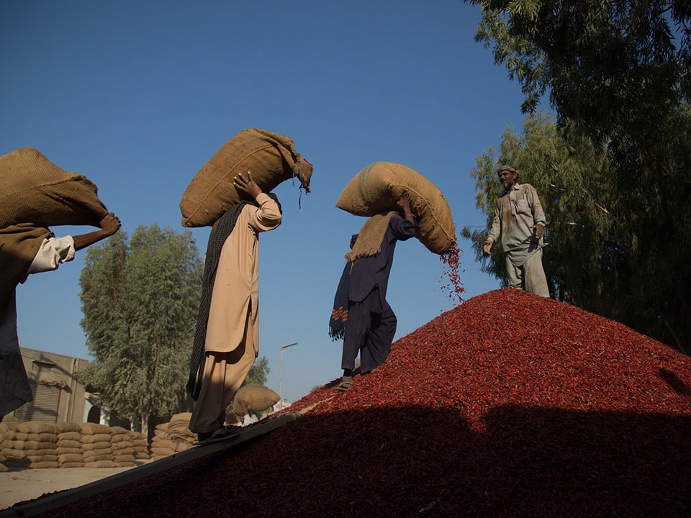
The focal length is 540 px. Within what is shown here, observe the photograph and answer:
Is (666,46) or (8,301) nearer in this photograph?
(8,301)

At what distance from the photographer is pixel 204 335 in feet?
13.0

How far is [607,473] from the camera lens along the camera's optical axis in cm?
311

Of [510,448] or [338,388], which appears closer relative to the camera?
[510,448]

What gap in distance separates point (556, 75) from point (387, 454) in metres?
8.19

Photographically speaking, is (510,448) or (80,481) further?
(80,481)

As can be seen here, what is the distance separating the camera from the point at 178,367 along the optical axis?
1021 inches

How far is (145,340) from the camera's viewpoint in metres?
26.1

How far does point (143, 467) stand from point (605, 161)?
47.6 ft

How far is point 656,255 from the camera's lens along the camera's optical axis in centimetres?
1215

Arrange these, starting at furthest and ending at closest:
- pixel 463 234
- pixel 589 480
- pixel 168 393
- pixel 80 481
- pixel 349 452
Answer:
pixel 168 393 → pixel 463 234 → pixel 80 481 → pixel 349 452 → pixel 589 480

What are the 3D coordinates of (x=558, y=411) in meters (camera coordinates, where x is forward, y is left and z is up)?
(3.88, -1.54, -1.10)

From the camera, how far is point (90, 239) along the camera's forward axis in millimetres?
4053

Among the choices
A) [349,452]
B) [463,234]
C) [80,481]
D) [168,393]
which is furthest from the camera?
[168,393]

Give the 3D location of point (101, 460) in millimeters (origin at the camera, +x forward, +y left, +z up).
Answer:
(16111, 7096, -5872)

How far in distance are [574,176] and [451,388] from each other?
1251 cm

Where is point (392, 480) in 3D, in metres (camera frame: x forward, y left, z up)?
(3.17, -0.28, -1.30)

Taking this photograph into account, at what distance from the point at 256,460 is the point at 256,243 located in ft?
5.23

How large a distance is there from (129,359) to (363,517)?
84.1 ft

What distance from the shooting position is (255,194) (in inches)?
174

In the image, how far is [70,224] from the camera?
4252 millimetres

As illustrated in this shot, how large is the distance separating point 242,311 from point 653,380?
3588 millimetres

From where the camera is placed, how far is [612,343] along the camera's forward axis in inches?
209
